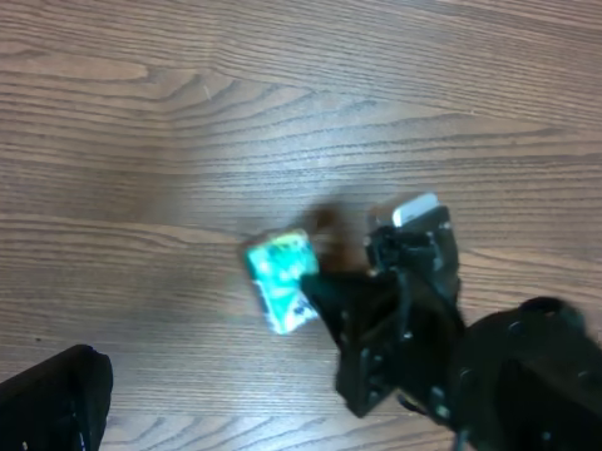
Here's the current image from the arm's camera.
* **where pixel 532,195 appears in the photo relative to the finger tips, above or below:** above
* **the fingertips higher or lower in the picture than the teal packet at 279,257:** lower
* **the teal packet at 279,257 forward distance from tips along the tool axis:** 20.1 cm
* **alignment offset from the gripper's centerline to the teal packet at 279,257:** left by 1.6 cm, down by 8.7 cm
